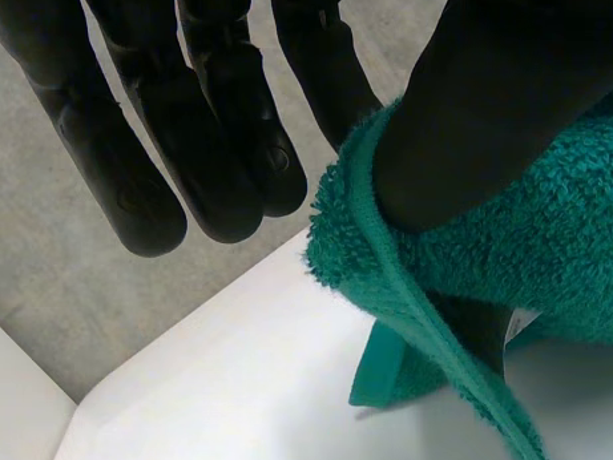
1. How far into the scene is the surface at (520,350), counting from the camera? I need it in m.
It's about 0.244 m away.
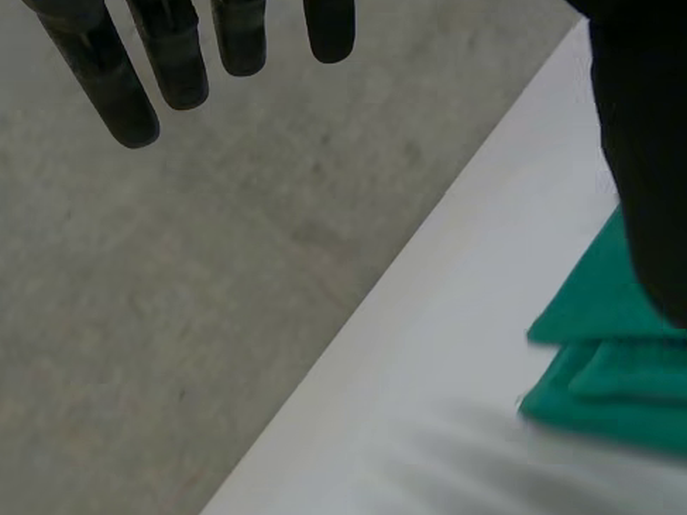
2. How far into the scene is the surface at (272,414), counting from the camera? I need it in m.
It's about 0.643 m away.
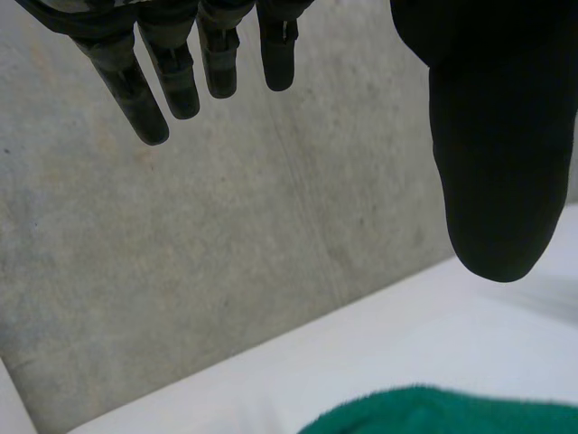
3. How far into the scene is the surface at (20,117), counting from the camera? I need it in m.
It's about 0.556 m away.
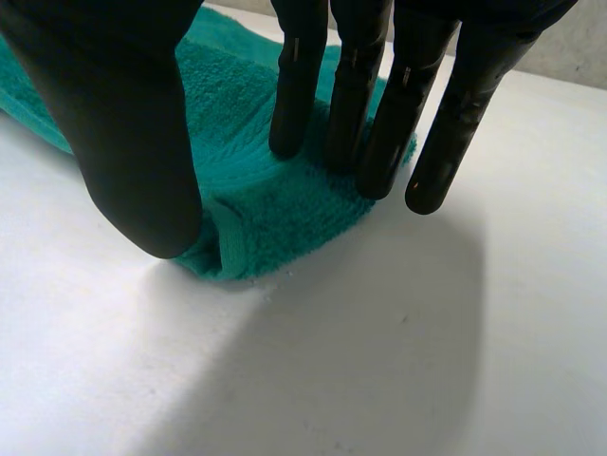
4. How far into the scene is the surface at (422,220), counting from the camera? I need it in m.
It's about 0.160 m away.
